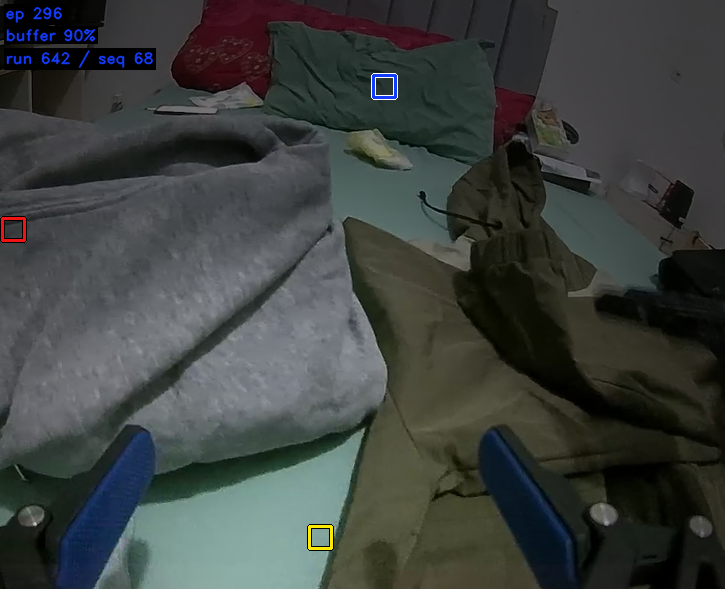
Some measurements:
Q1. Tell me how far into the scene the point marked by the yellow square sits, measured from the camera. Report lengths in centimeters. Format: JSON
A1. {"value_cm": 17.8}

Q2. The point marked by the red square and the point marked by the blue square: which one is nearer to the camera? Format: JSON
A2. {"value": "point marked by the red square"}

